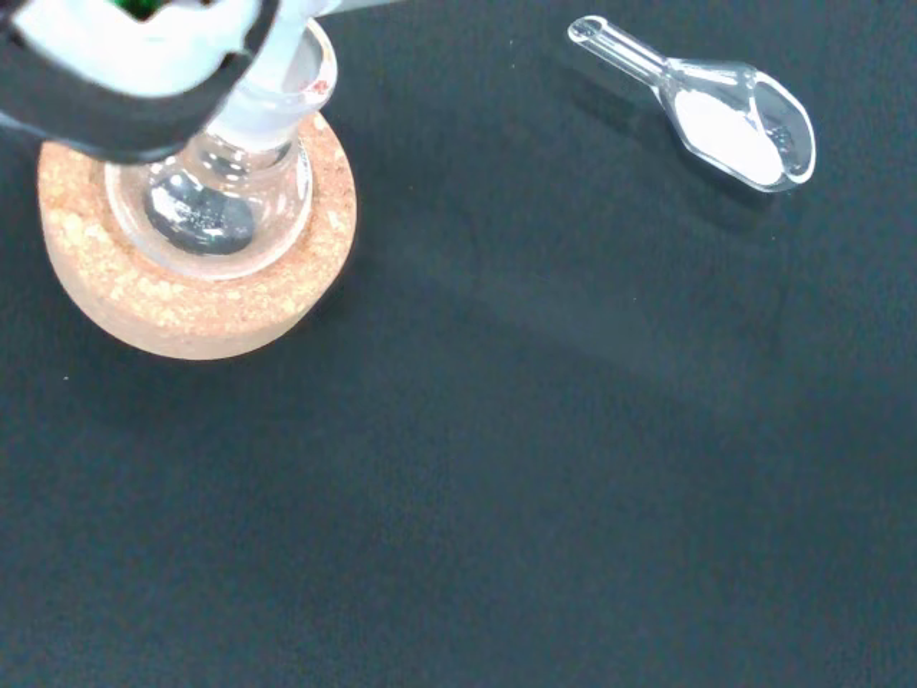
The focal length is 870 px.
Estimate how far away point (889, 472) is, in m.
0.333
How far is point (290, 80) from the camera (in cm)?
17.2
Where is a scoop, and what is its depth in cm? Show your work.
Pixel: (709, 102)
Endpoints: (567, 30), (814, 160)
Size in pixels = √((814 − 567)² + (160 − 30)²) = 279 px
True size ≈ 10.7 cm
Depth = focal length × true size ÷ size in pixels = 870 × 10.7 ÷ 279 = 33.4 cm
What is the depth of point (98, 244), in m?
0.211
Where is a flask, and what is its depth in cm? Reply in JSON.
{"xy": [215, 209], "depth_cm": 21.5}
